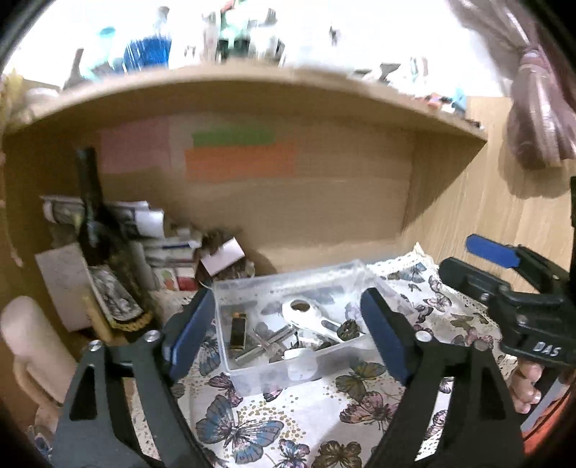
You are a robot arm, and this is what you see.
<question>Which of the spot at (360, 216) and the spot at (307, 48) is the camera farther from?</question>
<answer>the spot at (360, 216)</answer>
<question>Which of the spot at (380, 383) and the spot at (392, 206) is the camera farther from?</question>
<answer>the spot at (392, 206)</answer>
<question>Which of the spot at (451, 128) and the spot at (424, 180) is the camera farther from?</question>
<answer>the spot at (424, 180)</answer>
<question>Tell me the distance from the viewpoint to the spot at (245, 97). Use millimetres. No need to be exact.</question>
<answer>~233 millimetres</answer>
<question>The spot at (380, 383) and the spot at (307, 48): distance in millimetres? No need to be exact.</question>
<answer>~379 millimetres</answer>
